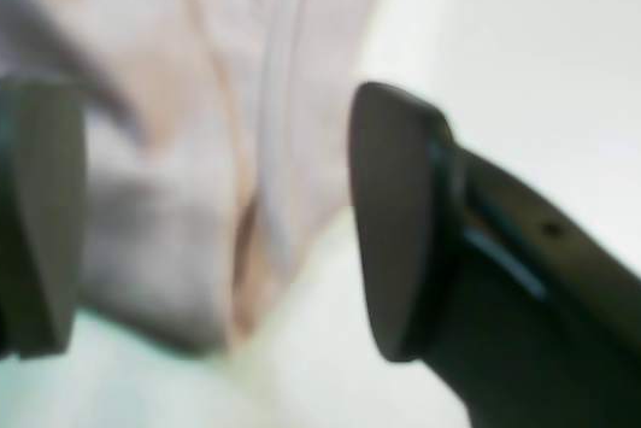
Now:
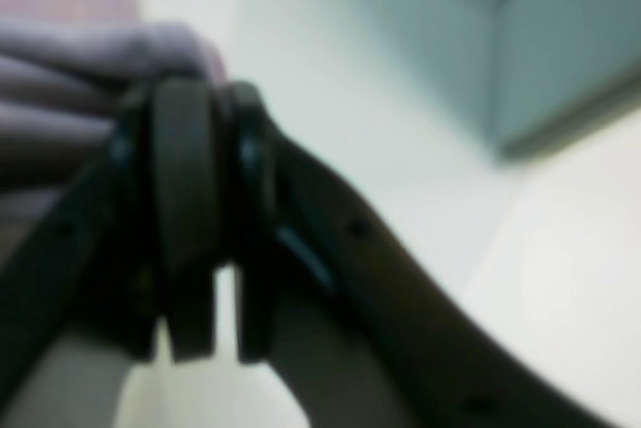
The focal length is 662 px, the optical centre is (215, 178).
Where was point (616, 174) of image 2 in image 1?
out of view
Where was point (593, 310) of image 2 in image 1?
out of view
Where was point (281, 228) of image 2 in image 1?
on the gripper
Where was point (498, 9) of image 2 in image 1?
out of view
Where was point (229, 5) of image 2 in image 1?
out of view
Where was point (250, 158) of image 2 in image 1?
on the gripper
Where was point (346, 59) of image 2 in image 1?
out of view
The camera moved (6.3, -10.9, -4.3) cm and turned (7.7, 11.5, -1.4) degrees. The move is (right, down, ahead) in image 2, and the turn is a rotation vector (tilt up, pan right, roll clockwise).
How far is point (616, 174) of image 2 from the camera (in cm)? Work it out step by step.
Match in image 1: out of view, so can't triangulate
Estimated depth: about 39.7 cm
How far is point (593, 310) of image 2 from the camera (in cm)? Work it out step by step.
Match in image 1: out of view, so can't triangulate
Estimated depth: about 35.6 cm
